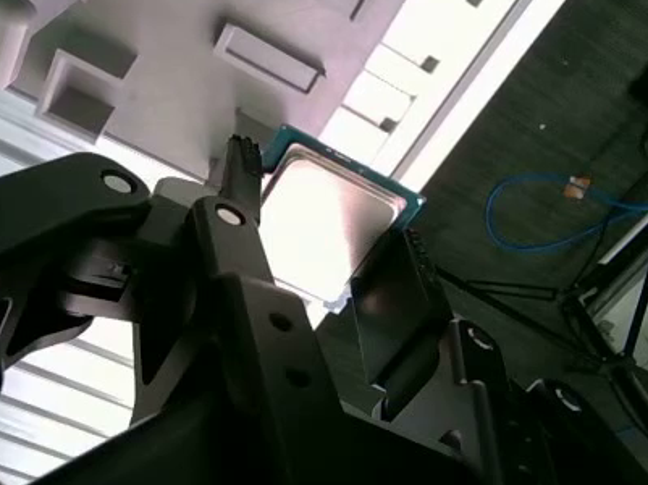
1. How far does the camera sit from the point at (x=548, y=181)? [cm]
135.9 cm
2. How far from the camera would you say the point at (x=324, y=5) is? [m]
0.324 m
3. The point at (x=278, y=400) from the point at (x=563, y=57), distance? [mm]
1281 mm
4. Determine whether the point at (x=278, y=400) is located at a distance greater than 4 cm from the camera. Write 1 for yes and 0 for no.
1
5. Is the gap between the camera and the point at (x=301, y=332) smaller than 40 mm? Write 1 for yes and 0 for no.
0
